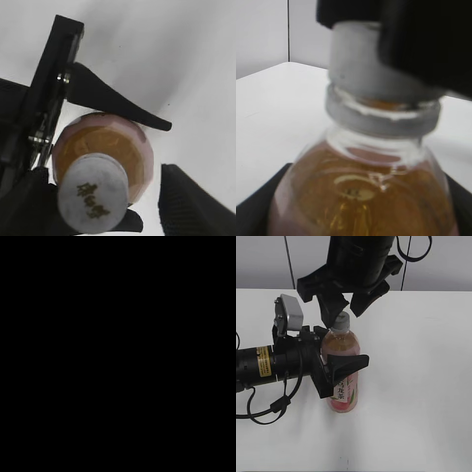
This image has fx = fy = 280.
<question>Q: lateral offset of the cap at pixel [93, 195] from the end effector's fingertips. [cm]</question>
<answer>0.5 centimeters left</answer>
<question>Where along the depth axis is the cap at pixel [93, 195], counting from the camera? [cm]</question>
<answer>10.6 centimeters</answer>
